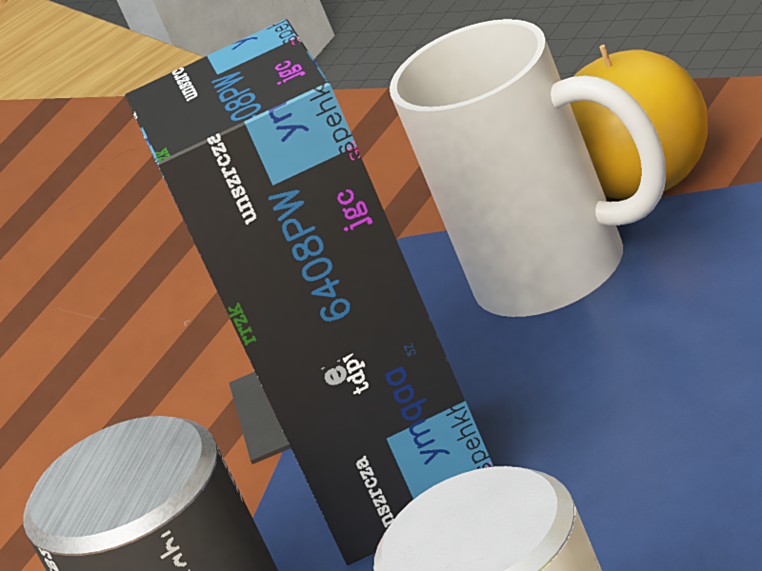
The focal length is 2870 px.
measured depth of the spot at pixel [592, 155] = 1229 mm
lens-to-spot at pixel [335, 360] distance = 1071 mm
farther from camera (the spot at pixel [531, 514] vs the spot at pixel [205, 60]) = the spot at pixel [205, 60]
